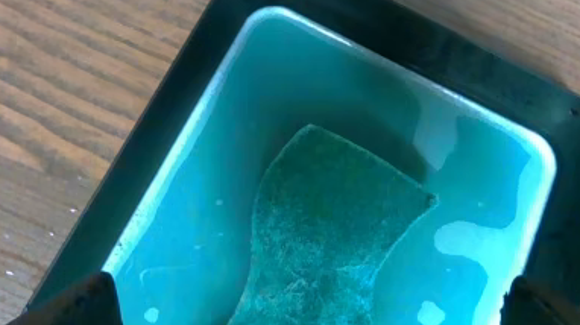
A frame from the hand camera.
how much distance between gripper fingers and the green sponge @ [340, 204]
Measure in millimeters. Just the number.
104
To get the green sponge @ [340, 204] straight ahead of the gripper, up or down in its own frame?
down
